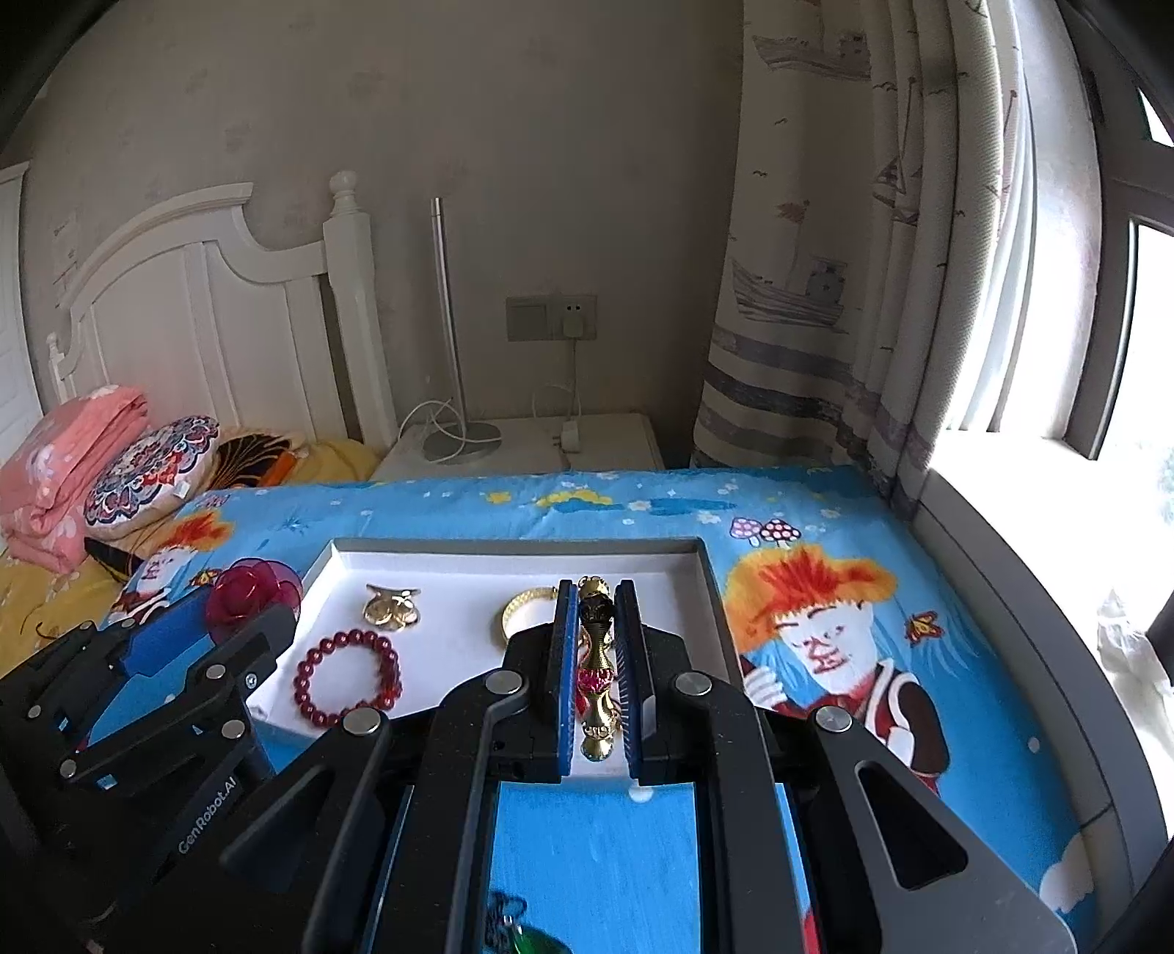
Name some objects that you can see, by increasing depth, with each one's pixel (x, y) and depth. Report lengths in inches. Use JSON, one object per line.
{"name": "red bead bracelet", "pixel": [391, 683], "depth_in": 9.2}
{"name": "gold brooch", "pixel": [395, 610], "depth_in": 11.1}
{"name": "white shallow box", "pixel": [464, 586], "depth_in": 12.6}
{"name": "white nightstand", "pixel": [615, 442], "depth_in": 32.2}
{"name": "silver metal lamp", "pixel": [481, 439], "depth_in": 32.3}

